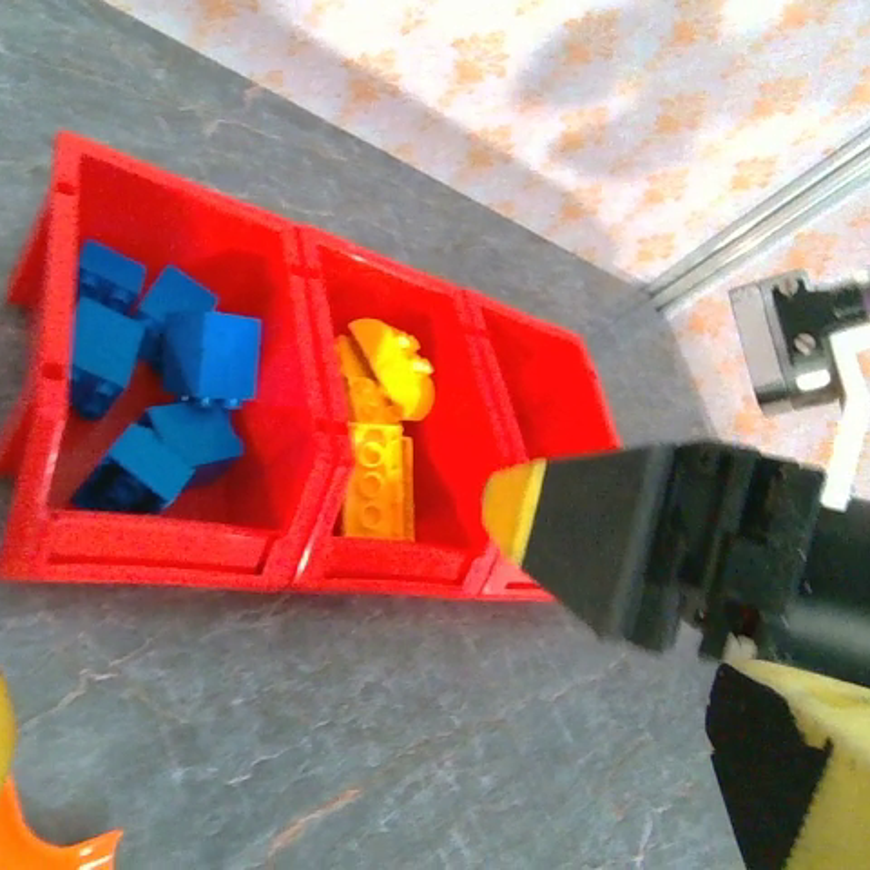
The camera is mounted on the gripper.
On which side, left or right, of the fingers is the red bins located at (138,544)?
The answer is left.
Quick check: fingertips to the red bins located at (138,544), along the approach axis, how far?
About 16 cm.
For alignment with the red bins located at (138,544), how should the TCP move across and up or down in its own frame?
Move the gripper 8 cm left and 9 cm down.
